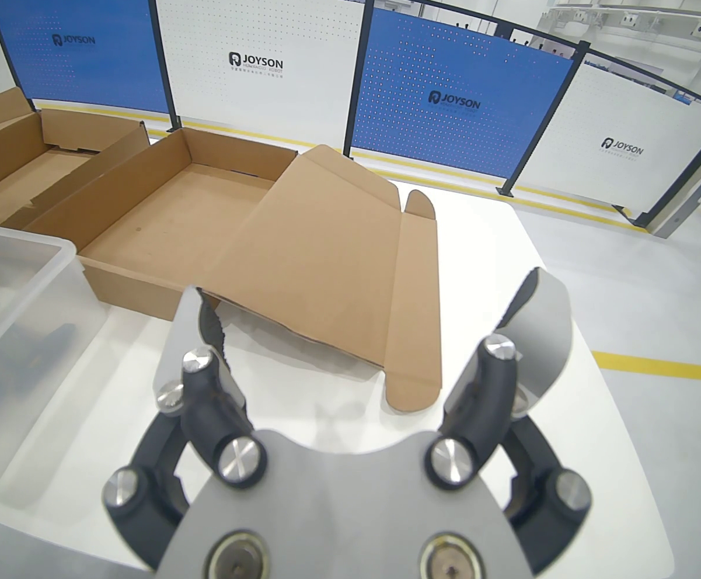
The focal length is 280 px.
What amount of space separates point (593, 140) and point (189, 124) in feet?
11.02

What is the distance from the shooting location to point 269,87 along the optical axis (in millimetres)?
2016

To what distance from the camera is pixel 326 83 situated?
1.97 metres

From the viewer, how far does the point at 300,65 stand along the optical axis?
1.89 metres

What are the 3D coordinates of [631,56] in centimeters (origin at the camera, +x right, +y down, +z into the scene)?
(251.2, -205.4, 207.6)

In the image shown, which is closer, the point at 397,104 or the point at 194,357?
the point at 194,357

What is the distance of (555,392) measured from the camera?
32.0 cm

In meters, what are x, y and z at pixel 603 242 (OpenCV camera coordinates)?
(2.008, -0.365, 2.098)

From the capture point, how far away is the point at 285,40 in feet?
5.84

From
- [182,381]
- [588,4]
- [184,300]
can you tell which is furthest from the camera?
[588,4]

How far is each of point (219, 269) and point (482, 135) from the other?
252.5cm

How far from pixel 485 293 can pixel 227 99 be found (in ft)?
8.44

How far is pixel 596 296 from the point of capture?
1.66m

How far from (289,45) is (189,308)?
245.4cm

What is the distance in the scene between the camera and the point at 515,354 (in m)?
0.08

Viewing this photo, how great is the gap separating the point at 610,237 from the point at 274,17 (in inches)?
120.68

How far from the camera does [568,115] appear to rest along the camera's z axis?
193.1cm

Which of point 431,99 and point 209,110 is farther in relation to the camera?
point 209,110

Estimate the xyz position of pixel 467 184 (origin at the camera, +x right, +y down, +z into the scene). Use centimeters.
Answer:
(103.3, -91.8, 237.0)

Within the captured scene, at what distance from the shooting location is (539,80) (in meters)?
1.80

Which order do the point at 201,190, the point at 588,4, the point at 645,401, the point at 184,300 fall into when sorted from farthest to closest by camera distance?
the point at 588,4 → the point at 645,401 → the point at 201,190 → the point at 184,300

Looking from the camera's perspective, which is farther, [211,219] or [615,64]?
[615,64]

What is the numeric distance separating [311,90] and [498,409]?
8.207 ft
